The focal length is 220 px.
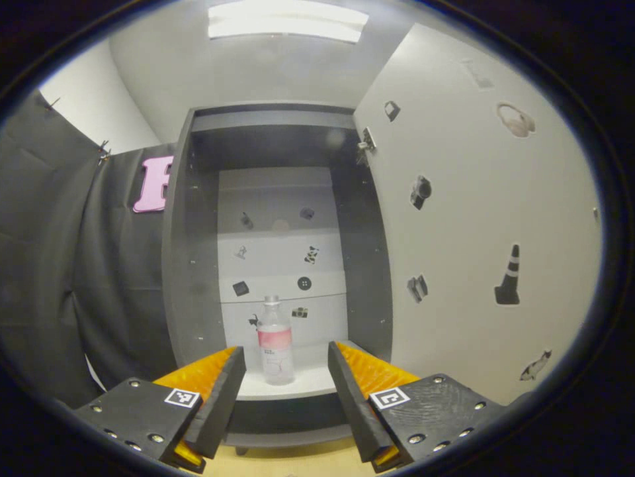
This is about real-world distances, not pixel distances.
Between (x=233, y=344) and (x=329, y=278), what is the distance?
371 millimetres

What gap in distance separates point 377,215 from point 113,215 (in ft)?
3.547

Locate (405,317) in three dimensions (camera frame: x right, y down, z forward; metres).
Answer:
(0.148, 0.143, 0.305)

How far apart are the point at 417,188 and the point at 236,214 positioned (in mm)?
519

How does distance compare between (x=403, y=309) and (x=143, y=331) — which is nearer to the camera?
(x=403, y=309)

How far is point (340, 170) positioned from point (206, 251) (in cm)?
45.3

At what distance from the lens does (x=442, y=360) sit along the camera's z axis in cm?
20.1

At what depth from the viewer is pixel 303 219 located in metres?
0.652

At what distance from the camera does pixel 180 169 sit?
0.968 ft

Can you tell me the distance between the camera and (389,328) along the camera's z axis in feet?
1.192

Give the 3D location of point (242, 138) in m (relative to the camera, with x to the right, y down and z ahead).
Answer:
(-0.169, -0.273, 0.426)

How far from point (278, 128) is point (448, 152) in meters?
0.353

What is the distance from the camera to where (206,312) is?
0.388 meters

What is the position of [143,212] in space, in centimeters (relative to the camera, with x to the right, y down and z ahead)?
(-75.7, -13.4, 69.4)

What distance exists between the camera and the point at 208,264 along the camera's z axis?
0.465 meters

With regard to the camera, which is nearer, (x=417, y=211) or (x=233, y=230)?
(x=417, y=211)

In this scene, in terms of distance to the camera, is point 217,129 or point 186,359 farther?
point 217,129

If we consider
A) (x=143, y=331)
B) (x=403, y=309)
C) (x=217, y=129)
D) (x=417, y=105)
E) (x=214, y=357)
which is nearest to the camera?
(x=214, y=357)

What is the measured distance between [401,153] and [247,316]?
1.926 ft

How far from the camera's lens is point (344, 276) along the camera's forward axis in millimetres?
632

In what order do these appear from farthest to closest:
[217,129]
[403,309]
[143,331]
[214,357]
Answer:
[143,331]
[217,129]
[403,309]
[214,357]

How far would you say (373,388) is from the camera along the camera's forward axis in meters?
0.080

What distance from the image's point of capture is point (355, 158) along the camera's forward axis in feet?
1.560
